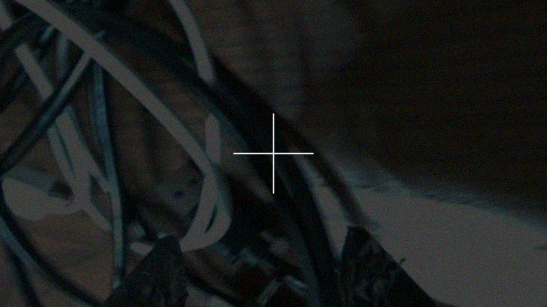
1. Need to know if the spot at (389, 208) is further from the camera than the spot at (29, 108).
no
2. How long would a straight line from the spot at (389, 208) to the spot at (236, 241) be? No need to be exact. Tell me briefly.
Roughly 4 cm.
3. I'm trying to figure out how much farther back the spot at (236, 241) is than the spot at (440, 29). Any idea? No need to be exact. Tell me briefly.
4 cm behind.
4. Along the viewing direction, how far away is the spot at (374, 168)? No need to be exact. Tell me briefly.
About 12 cm from the camera.
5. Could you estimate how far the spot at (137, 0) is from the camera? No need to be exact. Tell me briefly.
13 cm.
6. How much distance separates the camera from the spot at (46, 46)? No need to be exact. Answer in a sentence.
I'd estimate 14 cm.
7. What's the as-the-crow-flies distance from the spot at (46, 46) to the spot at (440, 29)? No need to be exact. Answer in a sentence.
The distance is about 11 cm.
